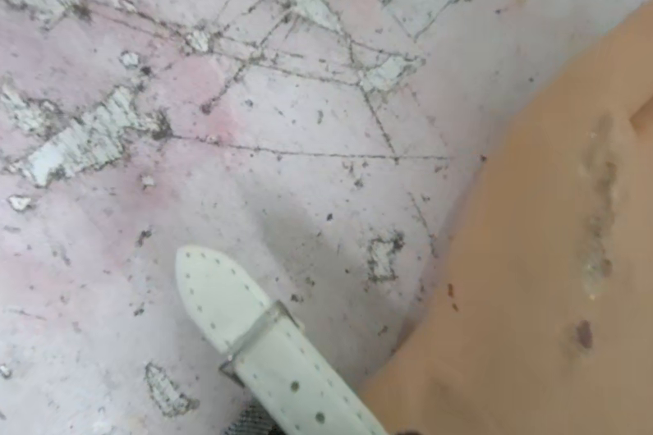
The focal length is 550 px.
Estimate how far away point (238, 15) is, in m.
0.139
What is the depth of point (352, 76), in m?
0.144
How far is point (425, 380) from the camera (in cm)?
11.5
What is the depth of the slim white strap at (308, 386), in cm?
10.0
